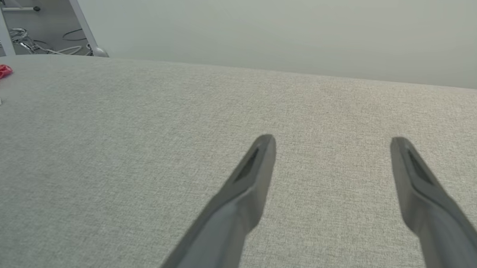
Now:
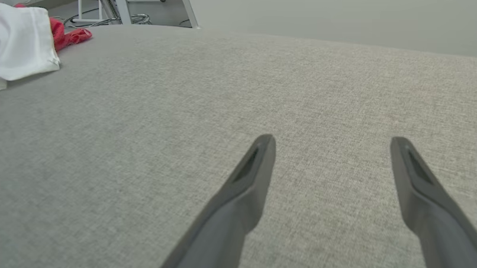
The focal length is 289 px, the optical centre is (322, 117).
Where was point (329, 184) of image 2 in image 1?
[229, 155]
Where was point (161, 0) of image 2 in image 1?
[34, 9]
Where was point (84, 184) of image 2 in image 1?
[81, 175]
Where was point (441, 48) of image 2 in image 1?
[312, 64]
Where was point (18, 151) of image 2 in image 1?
[11, 165]
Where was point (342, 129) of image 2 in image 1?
[235, 127]
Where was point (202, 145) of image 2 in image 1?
[152, 145]
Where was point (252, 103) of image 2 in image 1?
[178, 118]
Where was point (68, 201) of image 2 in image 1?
[75, 185]
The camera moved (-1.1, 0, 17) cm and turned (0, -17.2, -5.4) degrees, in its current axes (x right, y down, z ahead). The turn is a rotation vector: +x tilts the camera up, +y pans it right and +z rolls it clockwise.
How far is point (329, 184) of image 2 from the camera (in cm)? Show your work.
In image 1: (229, 155)
Lens distortion: small
Without the rotation = (229, 155) rotated by (0, 17.2, 5.4) degrees = (316, 149)
Shift in y = 149 - 184 = -35 px
Pixels from centre = 149 - 117 = 32 px
Depth = (focal length * move down - pixels from centre * move ahead) / shift = (289 * 0 - 32 * 17) / (-35) = (0 - 544) / (-35) = -544 / (-35) = 15.5 cm
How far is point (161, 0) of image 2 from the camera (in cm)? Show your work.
In image 1: (34, 9)
Lens distortion: too large to triangulate
Depth ≈ 207.5 cm
